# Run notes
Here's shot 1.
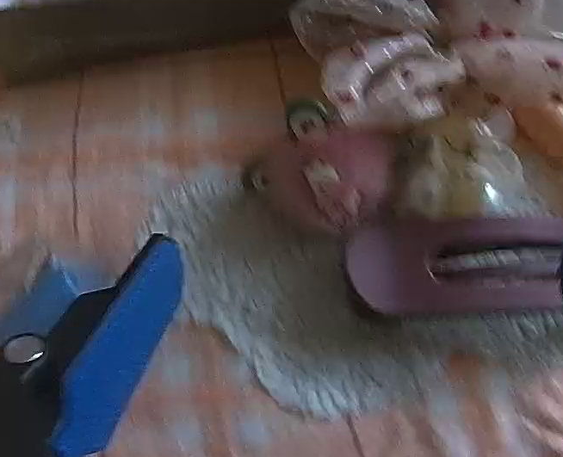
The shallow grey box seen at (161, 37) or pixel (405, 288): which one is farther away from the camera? The shallow grey box seen at (161, 37)
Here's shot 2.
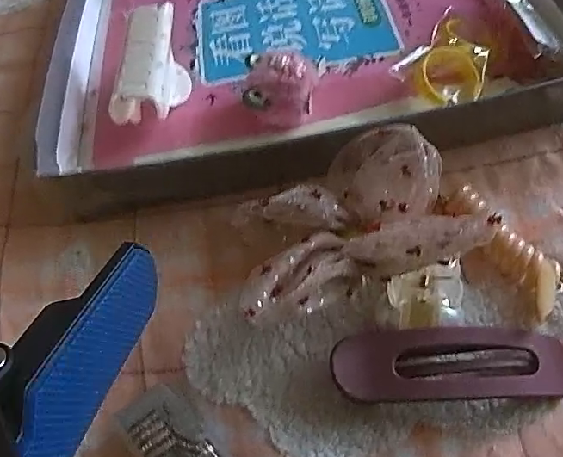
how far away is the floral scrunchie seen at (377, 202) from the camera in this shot 218 millimeters
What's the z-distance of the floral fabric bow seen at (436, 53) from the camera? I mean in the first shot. 148 millimeters
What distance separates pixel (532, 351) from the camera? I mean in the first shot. 154 millimeters
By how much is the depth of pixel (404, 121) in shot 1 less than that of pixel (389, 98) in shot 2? 134 millimeters
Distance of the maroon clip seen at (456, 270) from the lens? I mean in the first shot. 150 millimeters
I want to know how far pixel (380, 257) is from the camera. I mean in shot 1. 150 millimeters
